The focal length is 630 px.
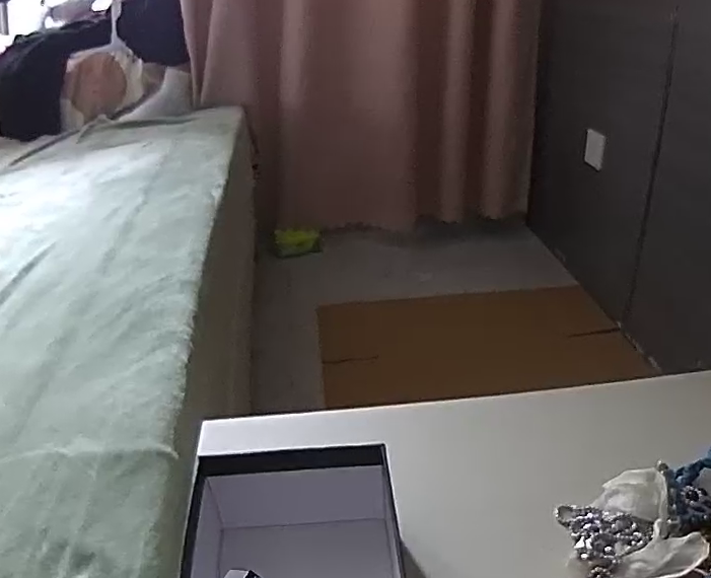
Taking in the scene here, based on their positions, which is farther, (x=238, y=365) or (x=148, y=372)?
(x=238, y=365)

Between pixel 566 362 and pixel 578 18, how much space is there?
2.805 ft

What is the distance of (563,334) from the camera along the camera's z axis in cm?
130.1

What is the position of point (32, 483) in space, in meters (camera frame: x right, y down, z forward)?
(-0.231, 0.120, 0.381)

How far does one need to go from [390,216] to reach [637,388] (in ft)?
4.338

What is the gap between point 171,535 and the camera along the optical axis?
14.02 inches

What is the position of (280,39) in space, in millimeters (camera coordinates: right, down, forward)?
(-215, -652, 1535)

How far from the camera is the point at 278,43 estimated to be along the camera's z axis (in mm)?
1539

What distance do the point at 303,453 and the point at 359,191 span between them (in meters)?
1.433

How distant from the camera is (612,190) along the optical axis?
4.267 ft

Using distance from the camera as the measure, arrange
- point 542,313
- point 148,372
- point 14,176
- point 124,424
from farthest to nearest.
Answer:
point 542,313
point 14,176
point 148,372
point 124,424

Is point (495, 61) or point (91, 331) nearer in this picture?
point (91, 331)

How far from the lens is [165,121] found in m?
1.451

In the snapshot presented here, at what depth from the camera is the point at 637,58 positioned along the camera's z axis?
3.719 feet

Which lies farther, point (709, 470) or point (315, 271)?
point (315, 271)

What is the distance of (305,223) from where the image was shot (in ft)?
5.755

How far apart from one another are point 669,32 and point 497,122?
65.7cm

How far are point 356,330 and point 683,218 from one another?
716 millimetres

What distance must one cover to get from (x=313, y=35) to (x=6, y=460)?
1348mm

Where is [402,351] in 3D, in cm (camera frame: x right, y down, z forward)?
(9.6, 12.8, 127.8)

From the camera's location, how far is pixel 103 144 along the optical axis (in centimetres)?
133.2

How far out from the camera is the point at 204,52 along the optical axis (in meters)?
1.496

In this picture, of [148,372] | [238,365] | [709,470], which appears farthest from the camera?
[238,365]
